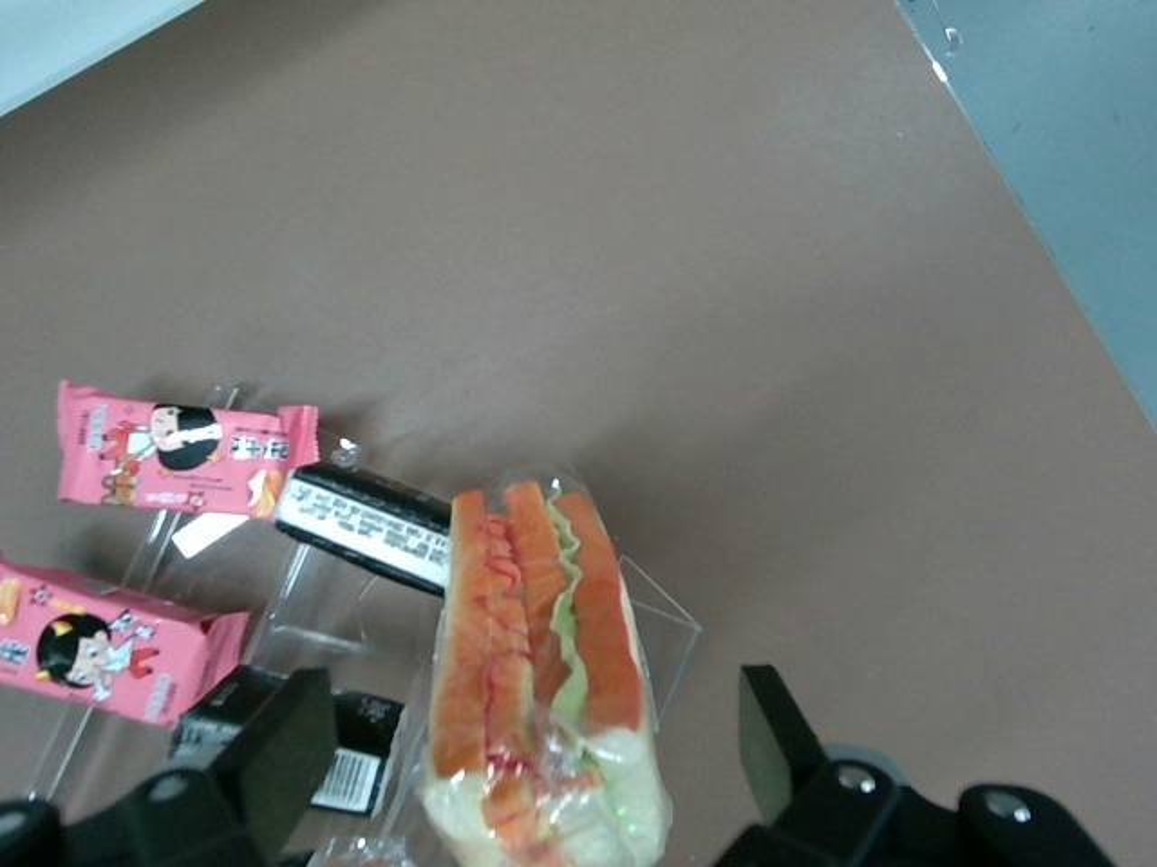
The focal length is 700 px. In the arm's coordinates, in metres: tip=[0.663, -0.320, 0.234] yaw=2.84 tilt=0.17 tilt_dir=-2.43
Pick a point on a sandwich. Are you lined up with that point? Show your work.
Sandwich: pixel (536, 678)
Going straight down, the gripper lands at: (542, 664)
Offset right in the image ≈ -0.001 m
Offset up in the image ≈ -0.003 m
Image right, in the arm's axes = (cos(yaw), sin(yaw)) = (cos(2.84), sin(2.84)) = (-0.955, 0.297)
Image up, in the arm's axes = (-sin(yaw), cos(yaw)) = (-0.297, -0.955)
Move = offset right × image right + offset up × image up = -0.001 × (-0.955, 0.297) + (-0.003) × (-0.297, -0.955) = (0.002, 0.003) m
Goal = tip + move = (0.663, -0.320) + (0.002, 0.003) = (0.665, -0.317) m
Length of the move = √(0.002² + 0.003²) = 0.004 m
Lined up (within 0.02 m)? 0.004 < 0.02, so yes
